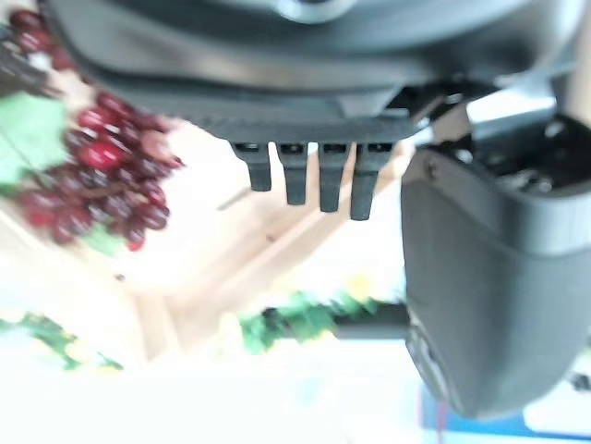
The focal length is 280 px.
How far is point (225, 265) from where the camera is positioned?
1.114ft

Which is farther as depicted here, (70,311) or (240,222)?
(240,222)

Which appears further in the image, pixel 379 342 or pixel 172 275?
pixel 172 275

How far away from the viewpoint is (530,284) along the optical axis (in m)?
0.051

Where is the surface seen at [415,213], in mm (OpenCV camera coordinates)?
(29, -5, 75)

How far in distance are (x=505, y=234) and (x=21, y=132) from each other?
327mm

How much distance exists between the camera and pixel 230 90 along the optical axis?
2.11 inches

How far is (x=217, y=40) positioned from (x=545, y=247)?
0.064m

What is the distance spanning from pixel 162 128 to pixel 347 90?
27.1 cm

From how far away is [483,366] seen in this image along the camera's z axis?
0.066 metres

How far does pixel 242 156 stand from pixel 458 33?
0.289 ft

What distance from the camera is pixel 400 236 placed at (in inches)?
3.42

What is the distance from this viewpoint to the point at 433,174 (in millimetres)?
65

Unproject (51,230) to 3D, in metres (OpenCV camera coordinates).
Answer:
(-0.224, 0.000, 0.245)

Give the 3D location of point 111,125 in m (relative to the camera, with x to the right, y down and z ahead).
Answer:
(-0.174, -0.093, 0.250)

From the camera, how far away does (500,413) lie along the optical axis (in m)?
0.067

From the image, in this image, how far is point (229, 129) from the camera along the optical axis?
2.89 inches

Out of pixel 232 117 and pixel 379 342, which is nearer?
pixel 232 117

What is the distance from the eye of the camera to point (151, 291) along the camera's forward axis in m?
0.328

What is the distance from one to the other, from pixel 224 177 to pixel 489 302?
32.3 cm

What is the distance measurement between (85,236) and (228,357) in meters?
0.177

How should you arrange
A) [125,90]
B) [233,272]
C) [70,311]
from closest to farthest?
[125,90], [70,311], [233,272]

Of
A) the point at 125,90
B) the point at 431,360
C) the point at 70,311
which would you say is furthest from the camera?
the point at 70,311
